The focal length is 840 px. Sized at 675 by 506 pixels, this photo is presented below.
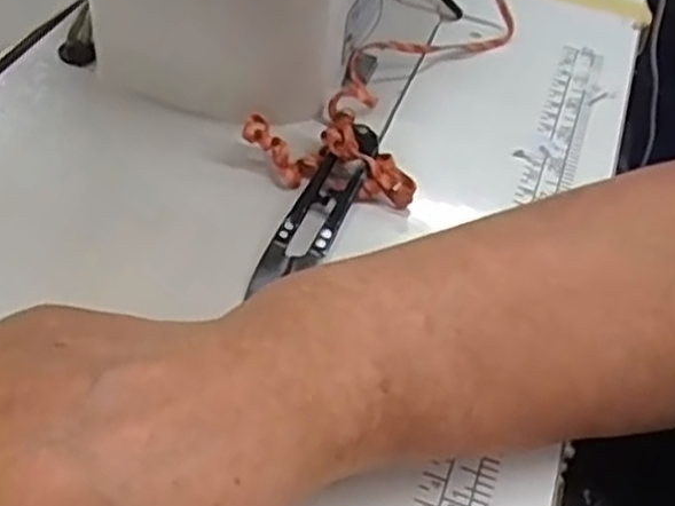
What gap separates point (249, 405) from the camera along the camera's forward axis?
0.23 m

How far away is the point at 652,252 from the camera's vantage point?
0.28 meters

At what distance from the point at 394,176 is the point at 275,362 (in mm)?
139

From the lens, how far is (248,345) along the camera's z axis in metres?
0.24

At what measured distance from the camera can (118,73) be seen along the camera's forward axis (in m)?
0.39

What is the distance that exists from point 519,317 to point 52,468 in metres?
0.14

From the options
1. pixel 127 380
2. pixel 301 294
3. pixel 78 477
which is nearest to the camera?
pixel 78 477

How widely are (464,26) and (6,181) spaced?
0.25m

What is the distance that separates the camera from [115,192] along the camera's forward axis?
0.36 m

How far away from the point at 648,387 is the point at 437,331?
74 millimetres

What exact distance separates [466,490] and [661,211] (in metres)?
0.12

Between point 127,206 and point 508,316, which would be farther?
point 127,206

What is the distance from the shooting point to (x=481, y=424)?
254 millimetres

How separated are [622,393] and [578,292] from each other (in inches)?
1.35

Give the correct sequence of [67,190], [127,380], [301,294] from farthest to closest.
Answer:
[67,190], [301,294], [127,380]

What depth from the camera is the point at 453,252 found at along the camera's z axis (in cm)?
27.0

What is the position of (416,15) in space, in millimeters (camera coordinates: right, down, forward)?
(45, -136, 471)

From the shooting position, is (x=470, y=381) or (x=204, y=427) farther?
(x=470, y=381)

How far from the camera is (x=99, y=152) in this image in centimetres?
37.7

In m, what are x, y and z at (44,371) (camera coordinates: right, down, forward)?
(-0.077, 0.031, 0.226)

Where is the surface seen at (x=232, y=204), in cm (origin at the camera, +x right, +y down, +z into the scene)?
(-4.5, -2.1, 36.3)

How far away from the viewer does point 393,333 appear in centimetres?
24.7
